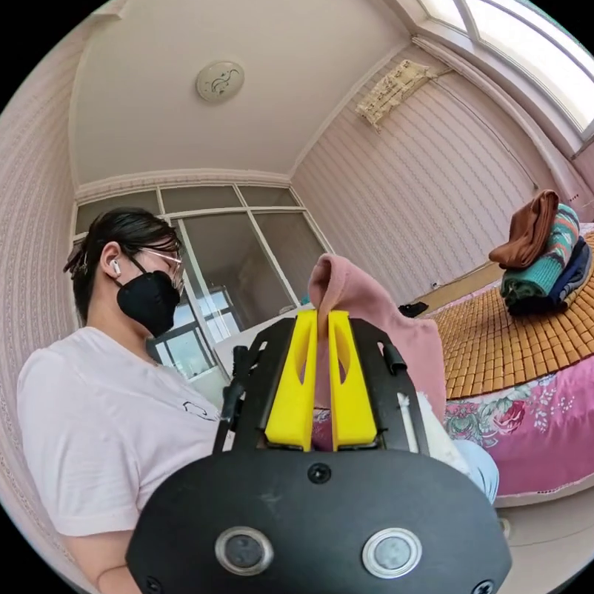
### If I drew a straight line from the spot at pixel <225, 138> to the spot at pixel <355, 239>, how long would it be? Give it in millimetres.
2113mm.

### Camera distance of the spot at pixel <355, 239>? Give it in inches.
103.0in.

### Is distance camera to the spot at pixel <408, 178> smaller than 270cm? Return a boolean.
True

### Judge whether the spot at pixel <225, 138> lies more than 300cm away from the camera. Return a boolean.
False

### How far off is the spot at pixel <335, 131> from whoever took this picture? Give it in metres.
2.302m.

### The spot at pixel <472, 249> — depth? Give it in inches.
62.0in.

